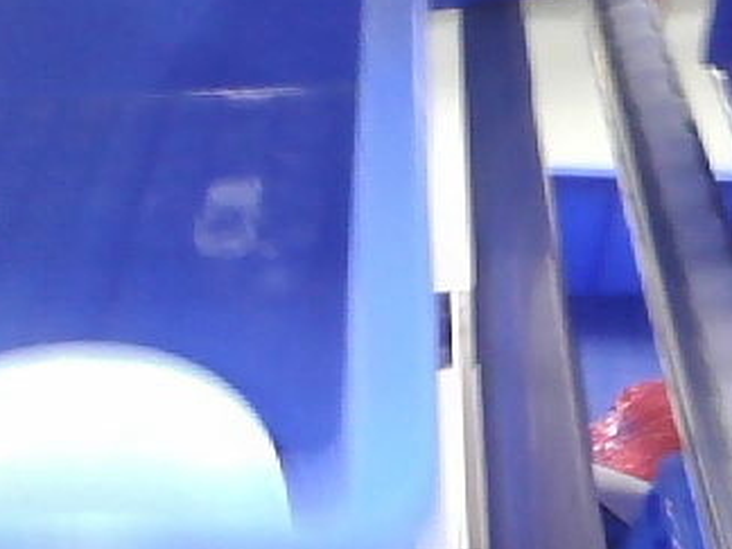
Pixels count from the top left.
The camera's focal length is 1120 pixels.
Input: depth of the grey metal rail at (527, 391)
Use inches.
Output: 17 in
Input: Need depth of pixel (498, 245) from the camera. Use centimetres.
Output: 51 cm
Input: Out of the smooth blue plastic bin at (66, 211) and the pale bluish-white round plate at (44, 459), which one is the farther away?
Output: The smooth blue plastic bin
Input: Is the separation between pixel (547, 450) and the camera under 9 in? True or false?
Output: False
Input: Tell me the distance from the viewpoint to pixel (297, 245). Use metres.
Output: 0.54 m
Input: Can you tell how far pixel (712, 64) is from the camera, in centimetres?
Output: 60 cm
